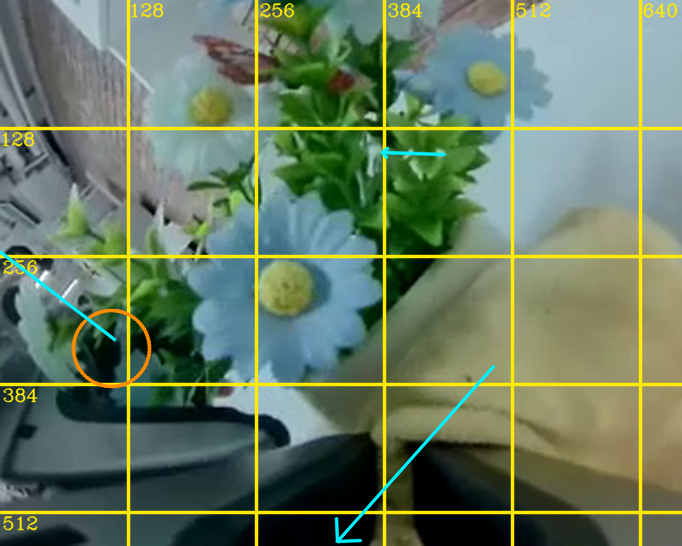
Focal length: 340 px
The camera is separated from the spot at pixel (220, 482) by 0.070m.
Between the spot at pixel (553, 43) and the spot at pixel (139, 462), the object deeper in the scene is the spot at pixel (553, 43).
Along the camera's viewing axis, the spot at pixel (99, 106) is 1.564m out.
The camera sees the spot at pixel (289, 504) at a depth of 0.065m.
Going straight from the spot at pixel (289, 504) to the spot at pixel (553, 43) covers 0.483m.
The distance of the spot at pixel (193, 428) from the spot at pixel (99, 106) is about 2.155m.
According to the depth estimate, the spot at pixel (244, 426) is 0.111m from the camera.
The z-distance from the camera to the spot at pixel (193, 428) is 0.107m.
